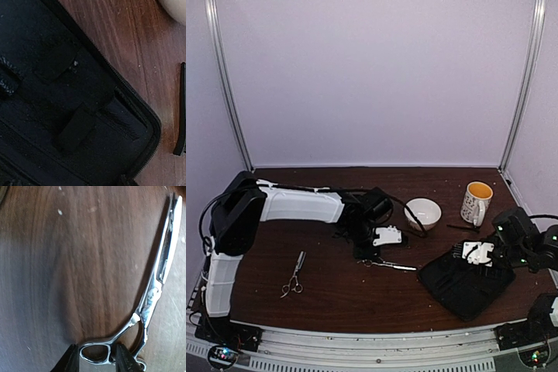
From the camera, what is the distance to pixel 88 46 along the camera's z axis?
17.9cm

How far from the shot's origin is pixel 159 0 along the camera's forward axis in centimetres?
24.1

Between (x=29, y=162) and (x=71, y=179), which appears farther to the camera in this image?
(x=71, y=179)

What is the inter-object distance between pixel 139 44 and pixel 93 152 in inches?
4.63

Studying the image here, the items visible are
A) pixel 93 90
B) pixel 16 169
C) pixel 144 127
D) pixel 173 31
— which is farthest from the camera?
pixel 173 31

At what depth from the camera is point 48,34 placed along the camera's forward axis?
167 millimetres

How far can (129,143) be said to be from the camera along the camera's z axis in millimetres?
217

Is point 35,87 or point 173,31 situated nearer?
point 35,87

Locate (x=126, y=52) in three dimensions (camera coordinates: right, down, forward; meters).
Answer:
(0.033, -0.040, 0.226)

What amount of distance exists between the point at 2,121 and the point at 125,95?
0.348 feet

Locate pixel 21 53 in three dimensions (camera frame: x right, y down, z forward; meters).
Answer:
(-0.051, -0.028, 0.159)

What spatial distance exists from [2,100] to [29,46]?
0.044 meters

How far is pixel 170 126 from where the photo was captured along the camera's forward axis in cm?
27.0

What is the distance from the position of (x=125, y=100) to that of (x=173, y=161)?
0.441 ft

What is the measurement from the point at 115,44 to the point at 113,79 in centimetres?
4.0

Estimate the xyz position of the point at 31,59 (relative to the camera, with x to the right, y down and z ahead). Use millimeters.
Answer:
(-44, -24, 164)

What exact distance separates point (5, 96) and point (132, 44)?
136 mm

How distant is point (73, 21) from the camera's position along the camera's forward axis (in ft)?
0.555

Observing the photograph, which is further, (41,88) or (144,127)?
(144,127)

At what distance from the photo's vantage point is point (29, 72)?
0.164m

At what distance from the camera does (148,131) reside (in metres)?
0.224

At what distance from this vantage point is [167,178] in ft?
0.905

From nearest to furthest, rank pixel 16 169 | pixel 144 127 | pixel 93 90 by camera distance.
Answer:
1. pixel 16 169
2. pixel 93 90
3. pixel 144 127
